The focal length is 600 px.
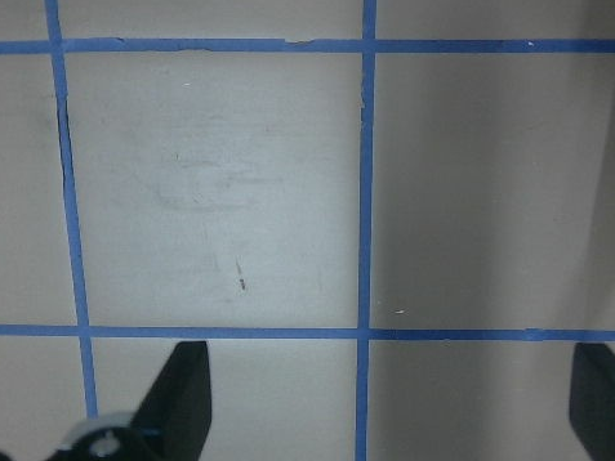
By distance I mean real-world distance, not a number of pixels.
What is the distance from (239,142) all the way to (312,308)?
15.2 cm

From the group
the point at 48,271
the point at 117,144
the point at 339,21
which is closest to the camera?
the point at 339,21

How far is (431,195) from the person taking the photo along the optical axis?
481mm

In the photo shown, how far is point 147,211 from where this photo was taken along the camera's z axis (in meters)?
0.502

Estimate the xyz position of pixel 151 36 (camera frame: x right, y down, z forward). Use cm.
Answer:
(-11.9, -14.8, 46.5)

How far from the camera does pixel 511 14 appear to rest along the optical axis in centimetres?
44.1

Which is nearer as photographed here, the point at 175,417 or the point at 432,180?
the point at 175,417

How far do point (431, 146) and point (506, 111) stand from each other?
0.209 ft

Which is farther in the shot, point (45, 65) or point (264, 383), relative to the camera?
point (264, 383)

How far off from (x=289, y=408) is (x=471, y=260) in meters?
0.206

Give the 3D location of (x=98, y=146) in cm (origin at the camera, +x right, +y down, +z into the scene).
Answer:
(-16.6, -6.7, 49.0)

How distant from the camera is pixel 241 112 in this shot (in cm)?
47.5

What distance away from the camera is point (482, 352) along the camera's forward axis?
0.513m

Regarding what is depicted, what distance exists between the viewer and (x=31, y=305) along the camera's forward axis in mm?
531

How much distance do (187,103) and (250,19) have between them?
0.081 metres

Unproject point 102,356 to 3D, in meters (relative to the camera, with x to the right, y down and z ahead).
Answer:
(-0.177, 0.109, 0.539)

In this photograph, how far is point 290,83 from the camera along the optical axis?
0.466m

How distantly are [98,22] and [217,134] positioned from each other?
0.121 metres

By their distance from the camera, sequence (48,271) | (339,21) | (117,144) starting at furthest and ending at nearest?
(48,271), (117,144), (339,21)

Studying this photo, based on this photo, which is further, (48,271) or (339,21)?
(48,271)

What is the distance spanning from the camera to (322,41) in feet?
1.497

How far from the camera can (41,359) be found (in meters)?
0.544

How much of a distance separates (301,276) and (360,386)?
0.114 metres
